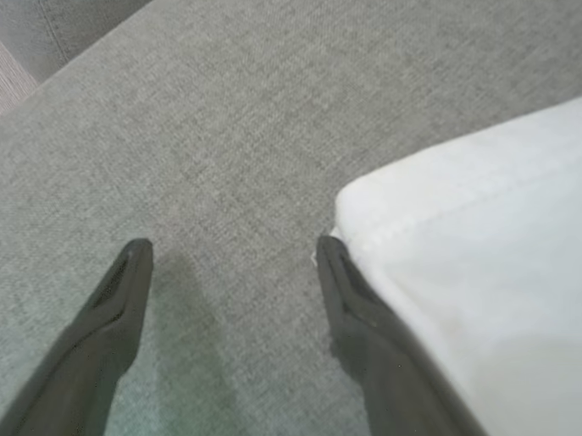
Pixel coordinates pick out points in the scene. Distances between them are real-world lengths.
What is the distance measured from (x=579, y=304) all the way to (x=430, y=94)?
64mm

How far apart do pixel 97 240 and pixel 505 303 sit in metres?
0.107

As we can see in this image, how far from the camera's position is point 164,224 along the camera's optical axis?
0.374ft

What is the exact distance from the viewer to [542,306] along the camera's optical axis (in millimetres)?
102

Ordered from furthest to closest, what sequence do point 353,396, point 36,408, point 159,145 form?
point 159,145 → point 353,396 → point 36,408

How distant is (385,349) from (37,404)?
0.057 m

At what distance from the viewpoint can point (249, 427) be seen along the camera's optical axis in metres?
0.097

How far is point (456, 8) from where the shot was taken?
13.0 cm

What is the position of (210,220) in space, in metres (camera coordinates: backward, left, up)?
(-0.113, 0.022, -0.001)

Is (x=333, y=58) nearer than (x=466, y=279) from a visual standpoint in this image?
No

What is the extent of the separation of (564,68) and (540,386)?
84mm

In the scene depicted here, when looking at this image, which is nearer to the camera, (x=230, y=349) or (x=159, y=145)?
(x=230, y=349)

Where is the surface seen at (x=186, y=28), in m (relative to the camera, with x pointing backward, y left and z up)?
(-0.140, 0.036, 0.067)

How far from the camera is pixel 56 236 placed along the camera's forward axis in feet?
0.380

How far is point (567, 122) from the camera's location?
11.4 centimetres

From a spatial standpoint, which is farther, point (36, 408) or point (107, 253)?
point (107, 253)

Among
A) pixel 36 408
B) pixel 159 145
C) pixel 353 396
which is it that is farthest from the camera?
pixel 159 145

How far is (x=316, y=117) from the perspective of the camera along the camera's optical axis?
121 mm

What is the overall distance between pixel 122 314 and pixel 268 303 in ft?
0.129

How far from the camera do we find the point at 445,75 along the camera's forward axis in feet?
0.404

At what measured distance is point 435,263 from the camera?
10.4 cm

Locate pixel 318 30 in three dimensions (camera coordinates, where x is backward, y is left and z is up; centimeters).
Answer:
(-13.2, -0.9, 6.0)
